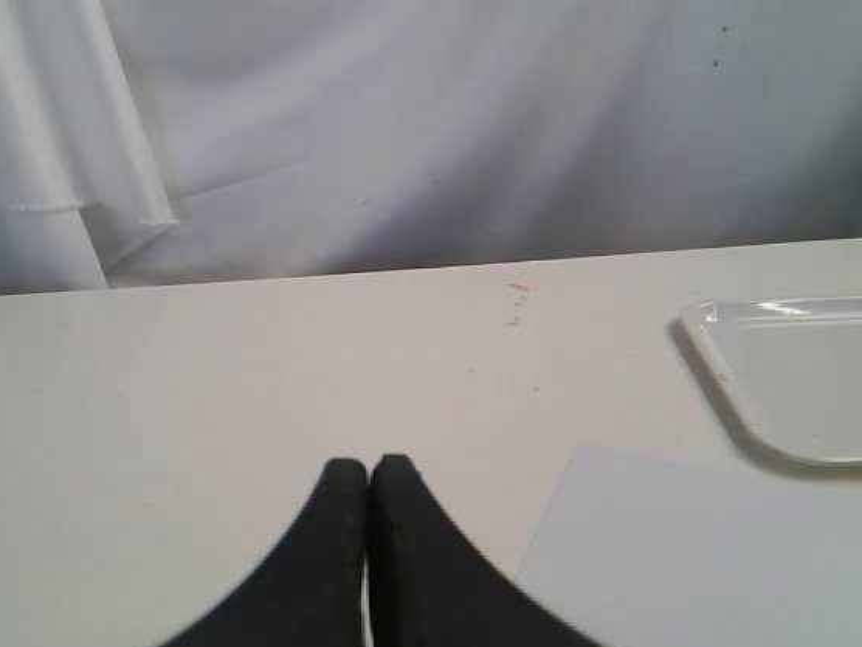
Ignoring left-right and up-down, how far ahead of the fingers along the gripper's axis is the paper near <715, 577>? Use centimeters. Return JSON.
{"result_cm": 19.4}

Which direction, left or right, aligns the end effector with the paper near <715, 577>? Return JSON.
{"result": "right"}

